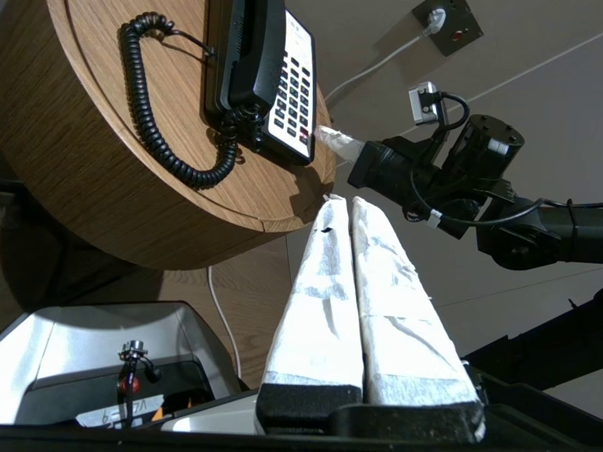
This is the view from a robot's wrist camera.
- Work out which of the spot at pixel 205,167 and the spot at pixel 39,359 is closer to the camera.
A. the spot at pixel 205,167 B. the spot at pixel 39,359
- A
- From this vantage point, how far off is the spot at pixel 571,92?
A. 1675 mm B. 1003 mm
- B
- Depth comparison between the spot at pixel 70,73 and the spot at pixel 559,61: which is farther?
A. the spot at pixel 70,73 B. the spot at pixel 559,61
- B
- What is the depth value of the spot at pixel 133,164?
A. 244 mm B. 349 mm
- B
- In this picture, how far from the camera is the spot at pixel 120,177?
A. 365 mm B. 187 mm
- A
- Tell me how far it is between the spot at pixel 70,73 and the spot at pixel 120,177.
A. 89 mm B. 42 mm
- A
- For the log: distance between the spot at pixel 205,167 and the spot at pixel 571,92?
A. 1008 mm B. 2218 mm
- A
